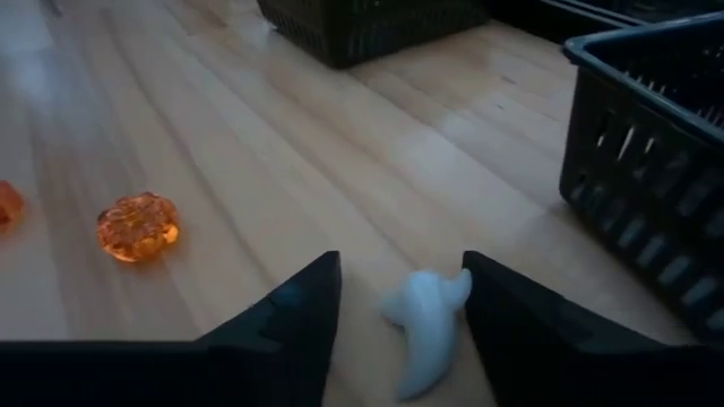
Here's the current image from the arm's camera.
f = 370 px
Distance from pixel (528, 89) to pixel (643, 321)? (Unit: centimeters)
The distance is about 12.9 centimeters.
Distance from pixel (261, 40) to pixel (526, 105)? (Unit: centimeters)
The distance is about 15.9 centimeters.
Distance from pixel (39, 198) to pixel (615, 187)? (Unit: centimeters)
The distance is about 19.2 centimeters.
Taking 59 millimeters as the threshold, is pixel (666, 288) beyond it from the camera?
Yes.
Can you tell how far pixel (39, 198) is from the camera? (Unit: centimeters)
That's 13.1 centimeters.
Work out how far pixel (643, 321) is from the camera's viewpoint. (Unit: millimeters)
Roughly 105 millimeters from the viewpoint.
